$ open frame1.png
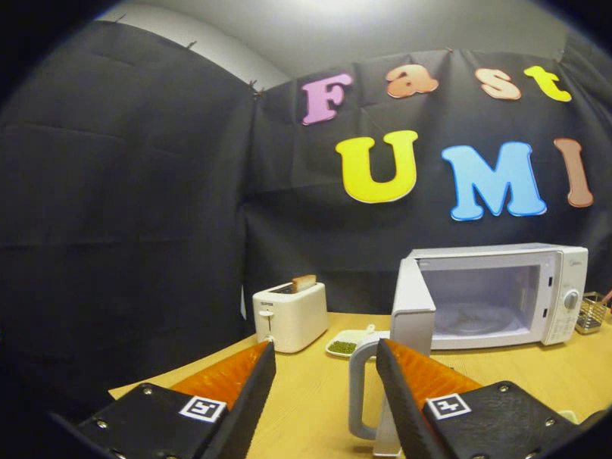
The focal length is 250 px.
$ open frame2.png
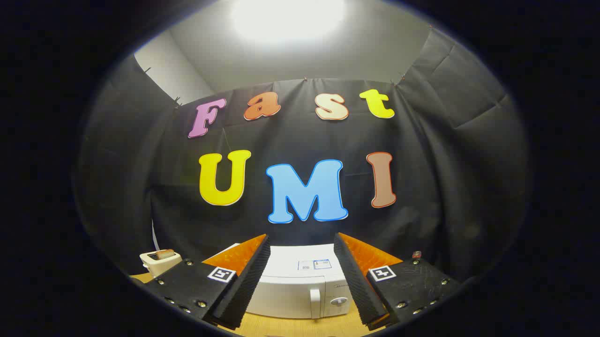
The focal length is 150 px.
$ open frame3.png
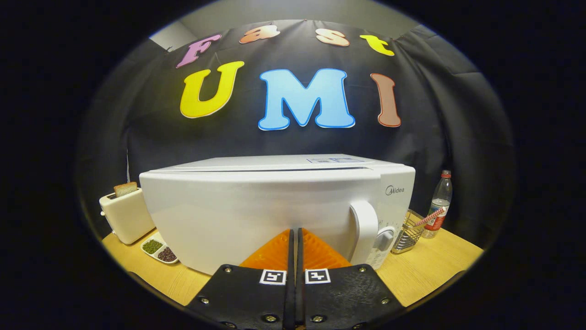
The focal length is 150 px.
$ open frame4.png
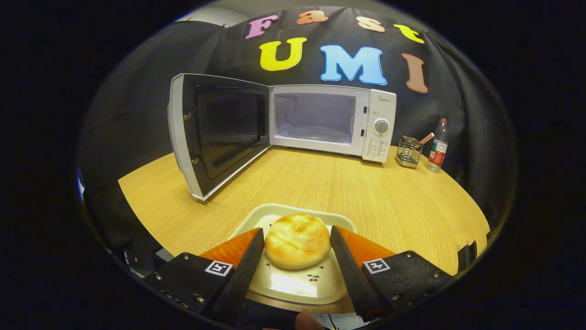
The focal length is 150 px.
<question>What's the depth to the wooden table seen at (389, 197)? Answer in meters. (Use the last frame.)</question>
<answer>The depth is 0.272 meters.</answer>
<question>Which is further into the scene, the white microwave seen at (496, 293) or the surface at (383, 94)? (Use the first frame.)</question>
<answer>It would be the surface at (383, 94).</answer>
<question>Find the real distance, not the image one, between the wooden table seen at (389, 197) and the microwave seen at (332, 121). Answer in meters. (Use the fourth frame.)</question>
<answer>Just about 0.349 meters.</answer>
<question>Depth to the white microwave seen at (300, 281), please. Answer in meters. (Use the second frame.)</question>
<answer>About 0.260 meters.</answer>
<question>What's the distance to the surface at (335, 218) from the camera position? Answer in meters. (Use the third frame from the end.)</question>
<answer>Its depth is about 0.607 meters.</answer>
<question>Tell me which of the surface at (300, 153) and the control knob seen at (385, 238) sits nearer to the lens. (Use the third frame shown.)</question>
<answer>The control knob seen at (385, 238), by the look of it.</answer>
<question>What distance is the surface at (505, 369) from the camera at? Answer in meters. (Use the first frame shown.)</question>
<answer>0.267 meters, roughly.</answer>
